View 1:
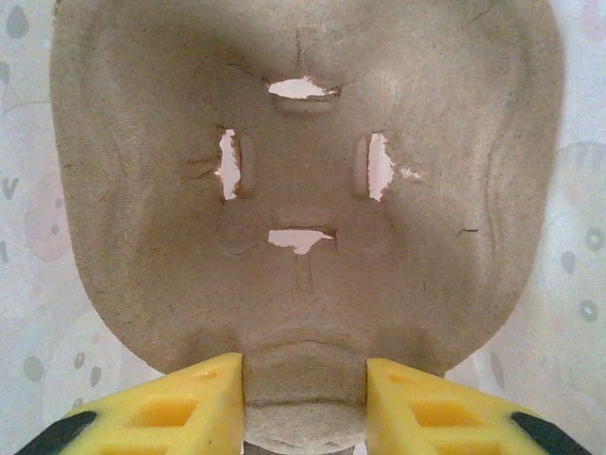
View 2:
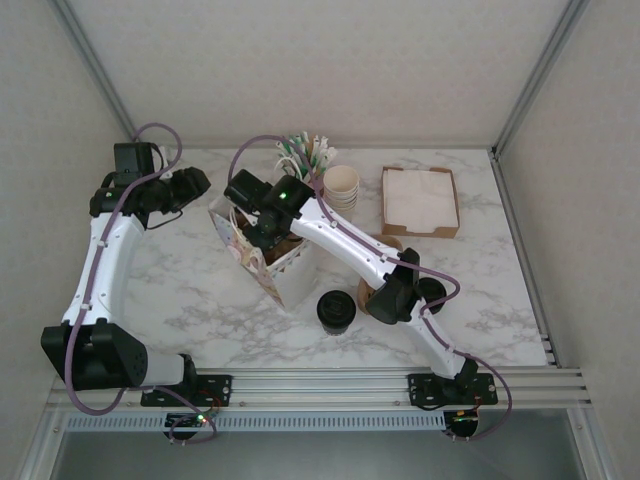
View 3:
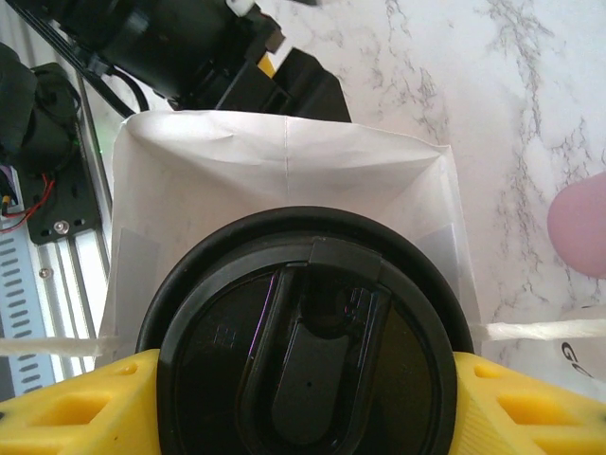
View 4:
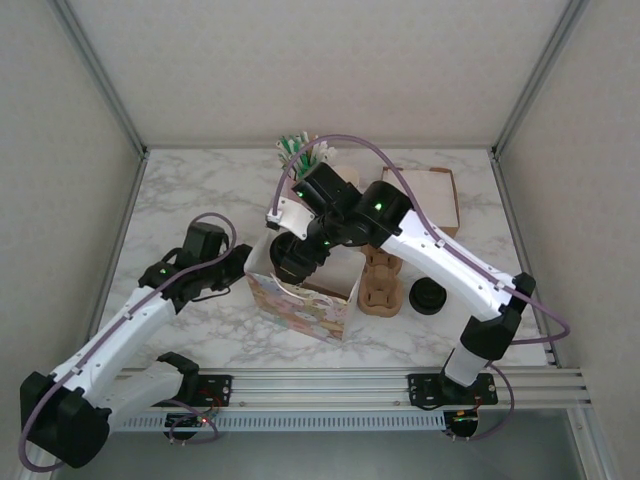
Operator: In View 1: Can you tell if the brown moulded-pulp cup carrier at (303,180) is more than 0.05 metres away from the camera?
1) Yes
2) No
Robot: 1) Yes
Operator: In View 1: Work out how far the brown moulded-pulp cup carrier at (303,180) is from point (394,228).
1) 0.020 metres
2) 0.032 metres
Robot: 2) 0.032 metres
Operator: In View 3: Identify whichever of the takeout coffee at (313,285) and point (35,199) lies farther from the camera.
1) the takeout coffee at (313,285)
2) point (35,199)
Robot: 2) point (35,199)
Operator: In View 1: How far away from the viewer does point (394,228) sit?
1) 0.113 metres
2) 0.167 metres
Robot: 1) 0.113 metres
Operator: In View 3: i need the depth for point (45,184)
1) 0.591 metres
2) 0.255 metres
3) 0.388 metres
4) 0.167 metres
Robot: 3) 0.388 metres
